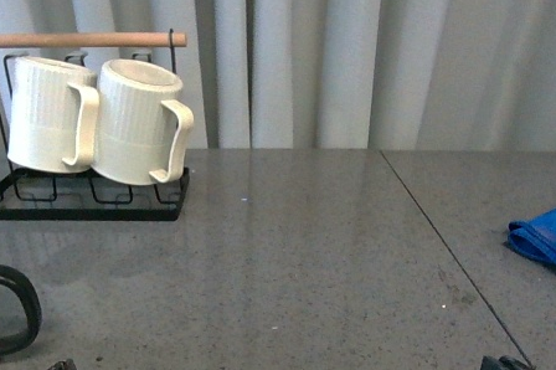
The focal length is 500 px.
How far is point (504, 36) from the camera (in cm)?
66.1
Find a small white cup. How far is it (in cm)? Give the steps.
Pixel: (53, 103)
Endpoints: (47, 172), (58, 60)
Size in pixels = √((58 − 47)² + (172 − 60)²) = 113 px
Actual size ≈ 10.0 cm
Distance = focal length × actual size ÷ size in pixels = 500 × 10.0 ÷ 113 = 44.2 cm
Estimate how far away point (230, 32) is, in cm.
64.2
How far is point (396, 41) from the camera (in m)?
0.656
